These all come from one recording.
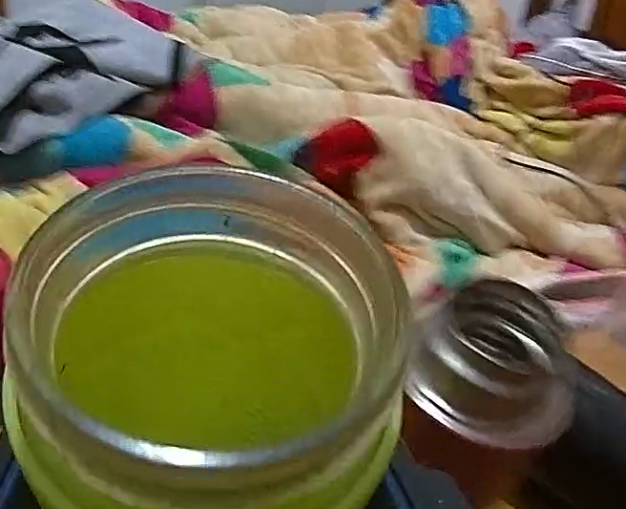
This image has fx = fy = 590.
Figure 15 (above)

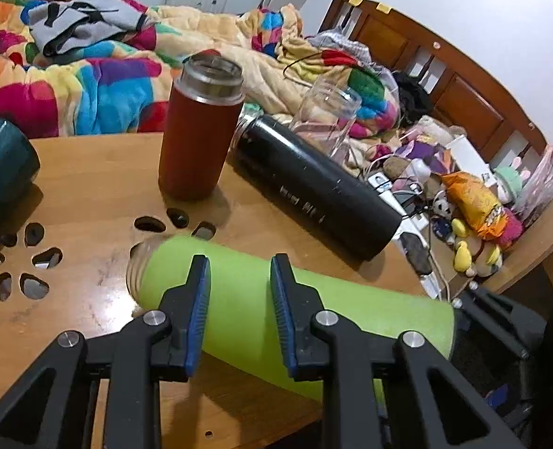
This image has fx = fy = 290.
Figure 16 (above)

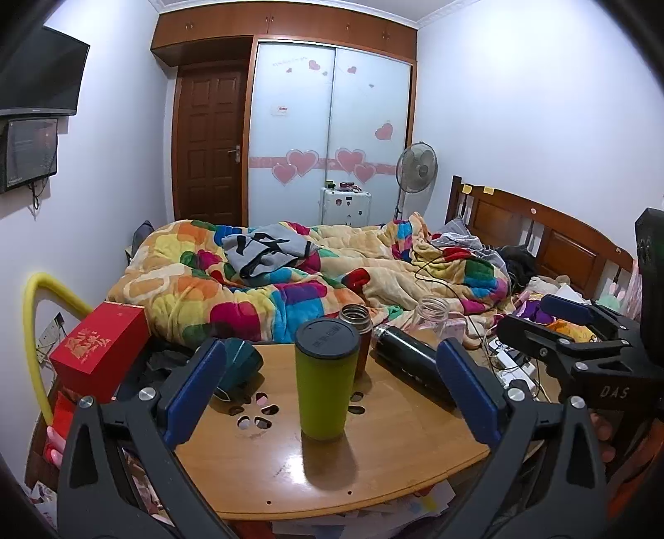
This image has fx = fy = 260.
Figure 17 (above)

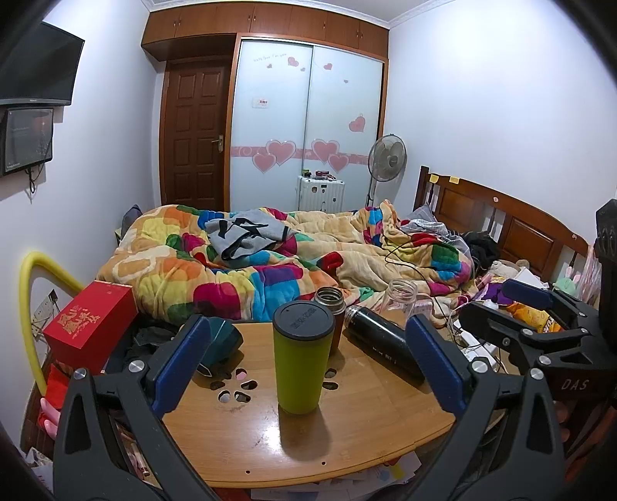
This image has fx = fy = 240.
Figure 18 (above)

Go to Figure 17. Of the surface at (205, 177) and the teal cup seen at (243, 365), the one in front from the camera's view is the teal cup seen at (243, 365).
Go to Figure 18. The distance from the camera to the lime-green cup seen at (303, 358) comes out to 0.227 m.
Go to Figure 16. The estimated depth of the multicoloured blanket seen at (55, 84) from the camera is 0.333 m.
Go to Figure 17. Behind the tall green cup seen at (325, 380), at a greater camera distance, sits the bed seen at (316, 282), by 0.569 m.
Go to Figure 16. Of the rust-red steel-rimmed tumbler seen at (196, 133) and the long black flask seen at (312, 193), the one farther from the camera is the long black flask.
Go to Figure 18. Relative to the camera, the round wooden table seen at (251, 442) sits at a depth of 0.238 m.
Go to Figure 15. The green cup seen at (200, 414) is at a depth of 0.111 m.
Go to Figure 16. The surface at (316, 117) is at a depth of 0.314 m.
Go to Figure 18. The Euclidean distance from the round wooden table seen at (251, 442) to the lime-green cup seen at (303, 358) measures 0.170 m.
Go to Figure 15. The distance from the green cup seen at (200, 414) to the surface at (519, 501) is 0.223 m.
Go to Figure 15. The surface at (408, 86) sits 0.961 m from the camera.
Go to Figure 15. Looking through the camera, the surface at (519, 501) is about 0.267 m away.
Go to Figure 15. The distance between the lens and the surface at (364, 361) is 0.079 m.
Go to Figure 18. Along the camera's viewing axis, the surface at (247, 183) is 2.205 m out.
